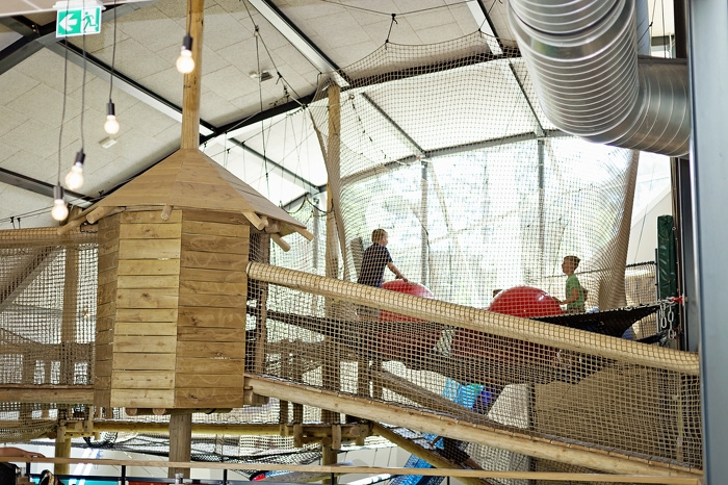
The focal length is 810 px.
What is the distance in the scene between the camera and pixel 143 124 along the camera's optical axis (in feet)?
35.7

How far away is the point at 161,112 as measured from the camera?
10789 millimetres

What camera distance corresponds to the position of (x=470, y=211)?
24.0 ft

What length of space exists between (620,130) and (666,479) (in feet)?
5.90

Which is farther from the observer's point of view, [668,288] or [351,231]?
[351,231]

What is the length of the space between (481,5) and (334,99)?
189 centimetres

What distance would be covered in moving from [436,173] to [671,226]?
2.55m

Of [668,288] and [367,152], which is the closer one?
[668,288]

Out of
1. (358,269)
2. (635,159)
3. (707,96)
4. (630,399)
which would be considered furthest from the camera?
(358,269)

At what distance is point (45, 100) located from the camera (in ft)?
31.4

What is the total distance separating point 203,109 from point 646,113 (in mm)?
7529

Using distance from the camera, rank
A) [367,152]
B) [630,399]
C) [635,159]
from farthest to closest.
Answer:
[367,152]
[635,159]
[630,399]

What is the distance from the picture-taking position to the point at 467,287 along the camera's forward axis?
7.50m

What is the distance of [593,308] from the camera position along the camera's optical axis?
6.56m

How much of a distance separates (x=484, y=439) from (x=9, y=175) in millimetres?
8105

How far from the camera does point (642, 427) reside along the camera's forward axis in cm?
464

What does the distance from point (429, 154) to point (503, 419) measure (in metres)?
3.29

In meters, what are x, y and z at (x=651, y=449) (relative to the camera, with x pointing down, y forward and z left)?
(1.21, 4.75, -1.68)

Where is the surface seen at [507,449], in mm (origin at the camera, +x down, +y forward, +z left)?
(1228, 4840, -851)

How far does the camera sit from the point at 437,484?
27.8 ft

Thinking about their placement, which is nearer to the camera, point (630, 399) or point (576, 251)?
point (630, 399)

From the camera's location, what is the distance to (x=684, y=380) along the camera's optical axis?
4547mm

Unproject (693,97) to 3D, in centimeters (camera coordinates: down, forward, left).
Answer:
(-64, 358, -145)
